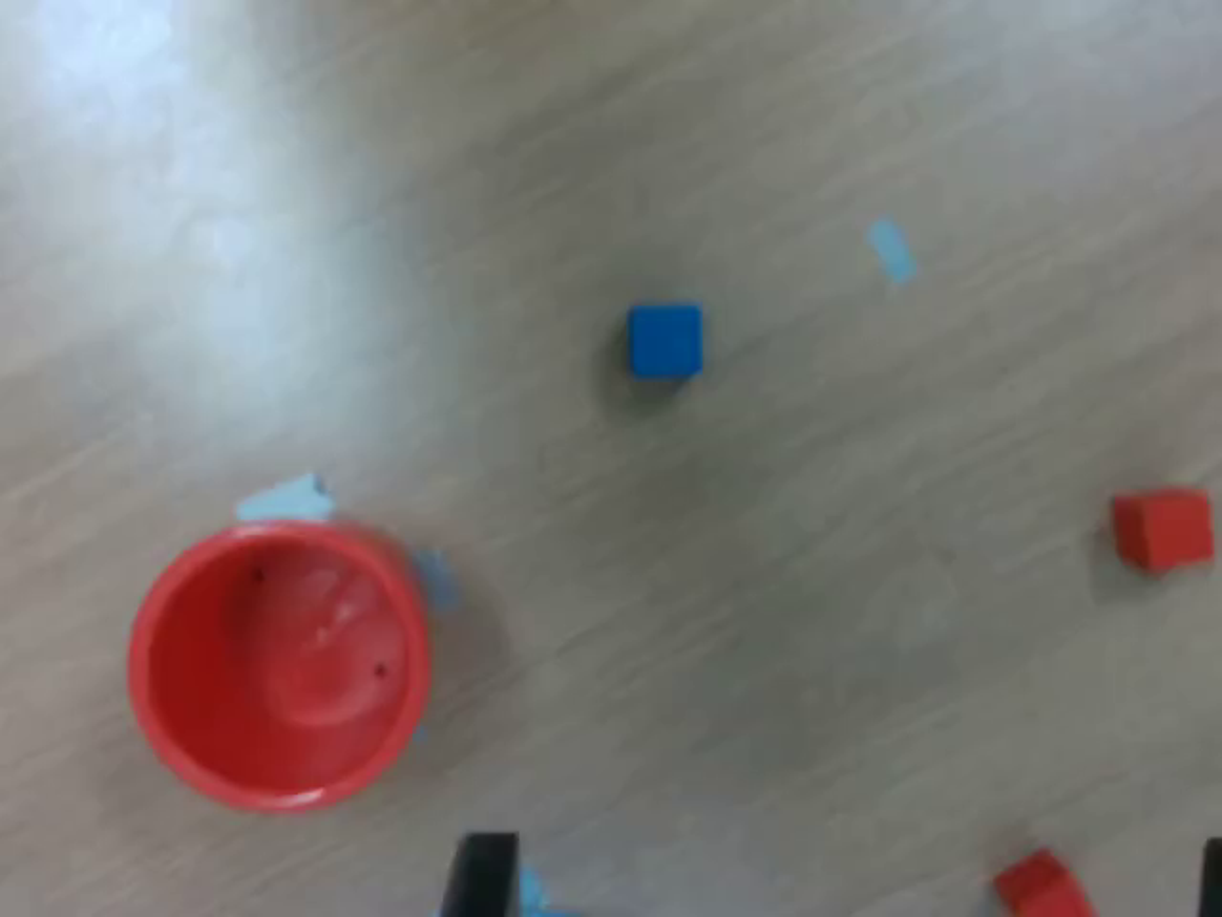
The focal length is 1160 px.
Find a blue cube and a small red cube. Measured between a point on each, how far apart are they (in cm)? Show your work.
Blue cube: pixel (663, 333), depth ~ 42.4 cm
Small red cube: pixel (1165, 526), depth ~ 44.2 cm
Offset across the image ~ 20.2 cm
Depth offset = 44.2 - 42.4 = 1.8 cm
Straight-line distance = sqrt(offset across the image**2 + depth offset**2) = sqrt(20.2**2 + 1.8**2) = 20.3 cm
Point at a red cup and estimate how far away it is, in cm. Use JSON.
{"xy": [277, 658], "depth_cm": 44.7}
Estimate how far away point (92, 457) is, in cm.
44.3
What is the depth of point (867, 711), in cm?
46.8
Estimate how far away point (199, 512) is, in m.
0.447
